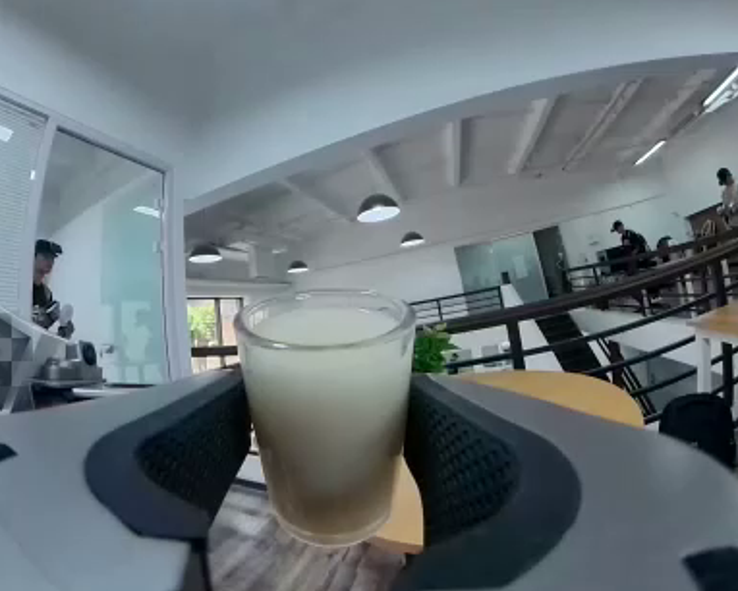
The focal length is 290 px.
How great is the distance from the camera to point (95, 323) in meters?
1.31

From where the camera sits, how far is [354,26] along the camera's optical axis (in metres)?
1.52

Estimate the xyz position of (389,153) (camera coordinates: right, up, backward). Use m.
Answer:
(0.396, 2.424, -4.593)

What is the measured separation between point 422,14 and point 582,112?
13.881ft

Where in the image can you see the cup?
(323,371)

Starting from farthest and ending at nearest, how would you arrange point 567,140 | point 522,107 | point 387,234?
point 387,234 > point 567,140 > point 522,107

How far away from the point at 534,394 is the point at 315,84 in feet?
6.89

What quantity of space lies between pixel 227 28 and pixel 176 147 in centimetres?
116.2

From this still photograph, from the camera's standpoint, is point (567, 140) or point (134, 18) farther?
point (567, 140)

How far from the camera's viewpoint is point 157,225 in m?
1.71

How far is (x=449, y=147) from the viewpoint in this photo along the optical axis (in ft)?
15.57

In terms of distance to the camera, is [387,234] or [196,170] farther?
[387,234]

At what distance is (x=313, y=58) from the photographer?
5.276 ft

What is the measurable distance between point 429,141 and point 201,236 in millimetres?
4737

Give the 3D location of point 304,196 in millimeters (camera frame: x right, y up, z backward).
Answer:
(-1238, 1905, -5228)

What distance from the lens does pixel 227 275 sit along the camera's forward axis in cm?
560.8

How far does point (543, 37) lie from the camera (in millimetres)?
1202

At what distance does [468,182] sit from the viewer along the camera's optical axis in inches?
253.20
